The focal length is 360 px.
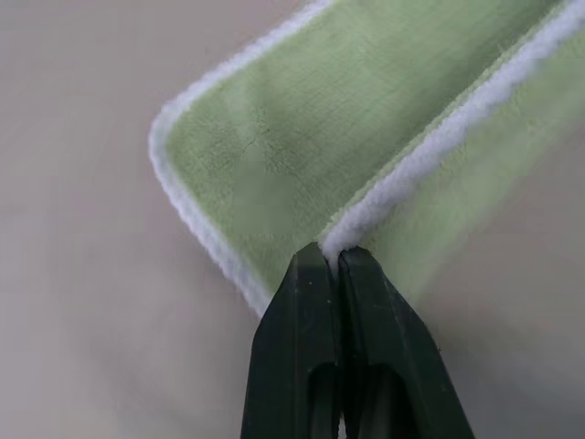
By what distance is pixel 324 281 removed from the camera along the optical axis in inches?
2.87

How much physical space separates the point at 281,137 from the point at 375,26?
65 millimetres

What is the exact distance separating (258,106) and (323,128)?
26mm

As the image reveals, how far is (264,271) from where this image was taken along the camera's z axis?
0.115 m

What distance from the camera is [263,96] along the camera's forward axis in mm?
137

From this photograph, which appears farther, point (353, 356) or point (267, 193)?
point (267, 193)

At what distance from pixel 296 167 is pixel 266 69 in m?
0.046

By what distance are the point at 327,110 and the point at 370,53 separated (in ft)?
0.108

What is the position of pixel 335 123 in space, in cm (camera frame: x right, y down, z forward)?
(1.5, -3.5, 13.1)

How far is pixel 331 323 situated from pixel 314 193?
0.066 metres

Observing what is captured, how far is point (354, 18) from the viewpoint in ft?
0.487

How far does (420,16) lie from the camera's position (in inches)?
5.83

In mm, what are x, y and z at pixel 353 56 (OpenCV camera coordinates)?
(24, -66, 142)

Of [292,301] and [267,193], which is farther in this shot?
[267,193]

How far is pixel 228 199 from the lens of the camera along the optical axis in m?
0.125

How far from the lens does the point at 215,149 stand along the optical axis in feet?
0.431

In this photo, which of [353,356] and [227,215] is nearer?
[353,356]

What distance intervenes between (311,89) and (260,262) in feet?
0.228

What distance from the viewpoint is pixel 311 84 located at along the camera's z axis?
0.451ft

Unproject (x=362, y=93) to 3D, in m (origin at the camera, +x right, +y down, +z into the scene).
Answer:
(0.026, -0.048, 0.136)

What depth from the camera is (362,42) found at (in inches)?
5.69
